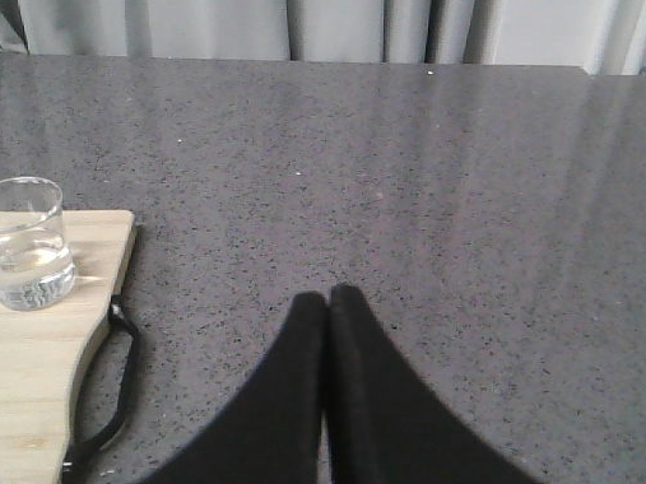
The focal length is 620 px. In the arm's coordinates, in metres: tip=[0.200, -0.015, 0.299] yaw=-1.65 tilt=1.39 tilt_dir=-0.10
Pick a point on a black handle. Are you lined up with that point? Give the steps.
Black handle: pixel (80, 451)
Where the gripper would land if lowered vertically: below the picture
Offset right in the picture ≈ -0.103 m
Offset up in the picture ≈ 0.098 m
Picture right, in the arm's axes = (cos(yaw), sin(yaw)) = (cos(-1.65), sin(-1.65)) = (-0.079, -0.997)
Picture up, in the arm's axes = (-sin(yaw), cos(yaw)) = (0.997, -0.079)
Move = offset right × picture right + offset up × picture up = -0.103 × (-0.079, -0.997) + 0.098 × (0.997, -0.079) = (0.106, 0.095) m
New position = tip + move = (0.200, -0.015) + (0.106, 0.095) = (0.306, 0.080) m
Distance to move = √(0.106² + 0.095²) = 0.142 m
Lined up (within 0.02 m)? 0.142 ≥ 0.02, so no
